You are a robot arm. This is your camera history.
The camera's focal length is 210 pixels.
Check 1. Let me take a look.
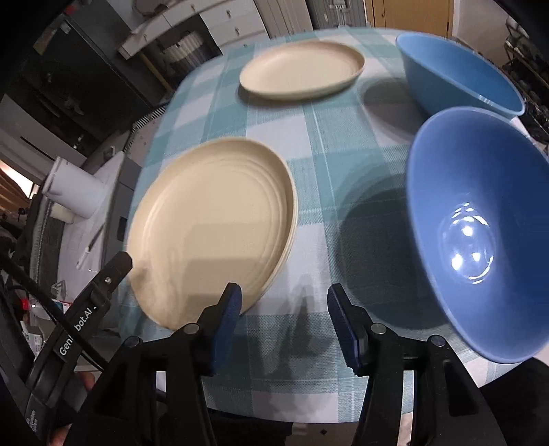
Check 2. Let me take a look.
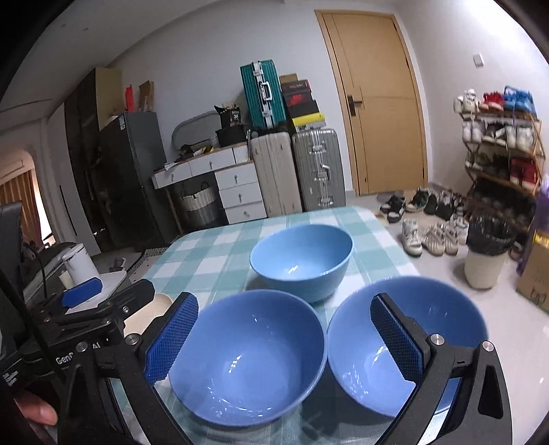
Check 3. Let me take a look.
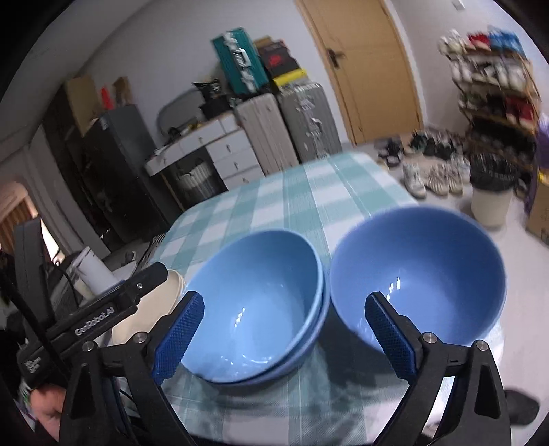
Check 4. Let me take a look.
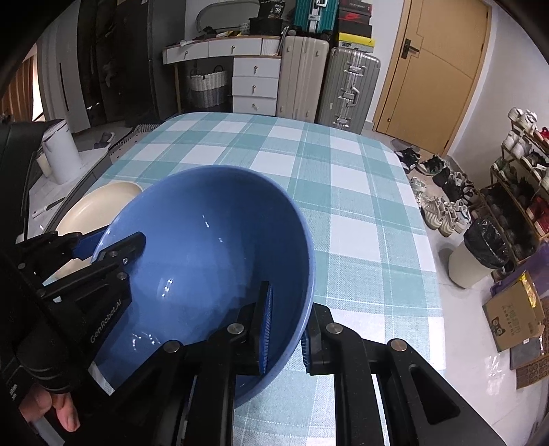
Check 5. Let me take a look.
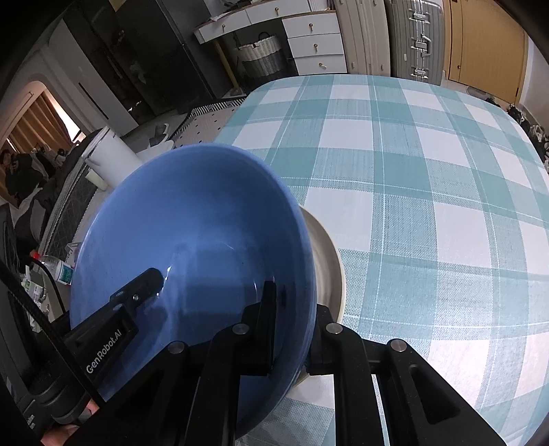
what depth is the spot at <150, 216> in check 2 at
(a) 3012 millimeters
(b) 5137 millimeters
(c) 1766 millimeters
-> (c)
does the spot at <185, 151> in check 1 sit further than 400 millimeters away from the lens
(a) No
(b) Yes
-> (a)
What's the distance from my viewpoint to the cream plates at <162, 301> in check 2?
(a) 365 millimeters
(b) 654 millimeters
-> (a)
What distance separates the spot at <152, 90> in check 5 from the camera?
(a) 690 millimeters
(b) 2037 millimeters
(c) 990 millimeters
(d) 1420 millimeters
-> (d)
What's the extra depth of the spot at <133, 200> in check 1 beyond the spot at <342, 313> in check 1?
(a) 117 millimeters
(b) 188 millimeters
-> (b)
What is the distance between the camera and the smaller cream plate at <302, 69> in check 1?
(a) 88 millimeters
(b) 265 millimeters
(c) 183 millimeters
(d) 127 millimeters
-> (b)
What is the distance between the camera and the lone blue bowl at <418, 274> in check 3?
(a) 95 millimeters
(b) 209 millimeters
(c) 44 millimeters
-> (b)
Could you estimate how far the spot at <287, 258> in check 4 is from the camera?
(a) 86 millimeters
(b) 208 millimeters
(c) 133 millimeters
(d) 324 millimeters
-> (c)
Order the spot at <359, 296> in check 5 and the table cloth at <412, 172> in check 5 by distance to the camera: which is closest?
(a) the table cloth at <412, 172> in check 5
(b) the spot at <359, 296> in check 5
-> (b)
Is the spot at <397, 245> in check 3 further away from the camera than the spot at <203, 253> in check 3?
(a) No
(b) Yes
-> (a)
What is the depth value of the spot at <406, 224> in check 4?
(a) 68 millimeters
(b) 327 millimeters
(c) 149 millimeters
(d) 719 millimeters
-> (b)
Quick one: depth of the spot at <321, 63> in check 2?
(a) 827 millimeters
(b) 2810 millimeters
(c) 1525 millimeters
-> (c)
